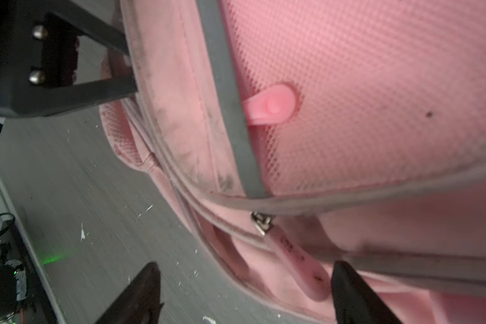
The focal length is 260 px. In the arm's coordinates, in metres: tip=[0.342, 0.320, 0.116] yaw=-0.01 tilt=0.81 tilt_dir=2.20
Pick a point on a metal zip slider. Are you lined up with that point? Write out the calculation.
Metal zip slider: at (310, 275)
Where the gripper would land if lowered vertically: (270, 258)
Error right in the image ≈ 0.016 m
Error up in the image ≈ -0.006 m
Image right, in the arm's axes = (cos(yaw), sin(yaw)) = (cos(-0.01), sin(-0.01)) = (1.000, -0.010)
Image up, in the arm's axes = (-sin(yaw), cos(yaw)) = (0.010, 1.000)
Move = error right · image right + error up · image up = 0.016 · (1.000, -0.010) + (-0.006) · (0.010, 1.000) = (0.016, -0.006) m
New position = tip + move = (0.342, 0.320) + (0.016, -0.006) = (0.358, 0.314) m
Distance to move = √(0.016² + (-0.006)²) = 0.017 m
Lined up (within 0.02 m)? 0.017 < 0.02, so yes
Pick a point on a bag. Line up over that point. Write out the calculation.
Bag: at (376, 62)
Where the gripper would land if lowered vertically: (270, 258)
Error right in the image ≈ 0.048 m
Error up in the image ≈ 0.065 m
Image right, in the arm's axes = (cos(yaw), sin(yaw)) = (cos(-0.01), sin(-0.01)) = (1.000, -0.010)
Image up, in the arm's axes = (-sin(yaw), cos(yaw)) = (0.010, 1.000)
Move = error right · image right + error up · image up = 0.048 · (1.000, -0.010) + 0.065 · (0.010, 1.000) = (0.049, 0.065) m
New position = tip + move = (0.342, 0.320) + (0.049, 0.065) = (0.391, 0.385) m
Distance to move = √(0.049² + 0.065²) = 0.081 m
Lined up before the move (within 0.02 m)? 0.081 ≥ 0.02, so no
